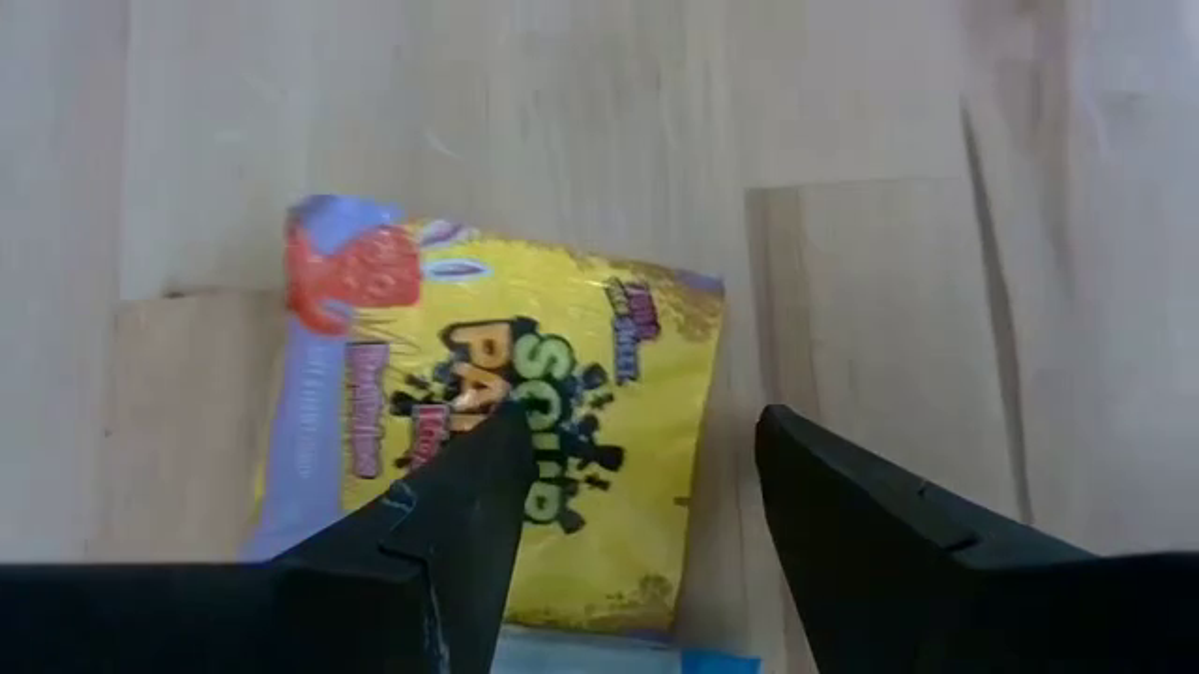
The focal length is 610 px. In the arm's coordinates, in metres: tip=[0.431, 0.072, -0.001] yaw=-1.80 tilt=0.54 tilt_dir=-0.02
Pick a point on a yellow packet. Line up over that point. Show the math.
Yellow packet: pixel (626, 489)
Spot straight below the gripper: (655, 436)
Error right in the image: about -0.005 m
Error up in the image: about -0.009 m
Image right, in the arm's axes = (cos(yaw), sin(yaw)) = (cos(-1.80), sin(-1.80)) = (-0.227, -0.974)
Image up, in the arm's axes = (-sin(yaw), cos(yaw)) = (0.974, -0.227)
Move = error right * image right + error up * image up = -0.005 * (-0.227, -0.974) + (-0.009) * (0.974, -0.227) = (-0.008, 0.007) m
New position = tip + move = (0.431, 0.072) + (-0.008, 0.007) = (0.423, 0.079) m
Distance to move = sqrt((-0.008)^2 + 0.007^2) = 0.011 m
Already lined up (within 0.02 m)? 0.011 < 0.02, so yes
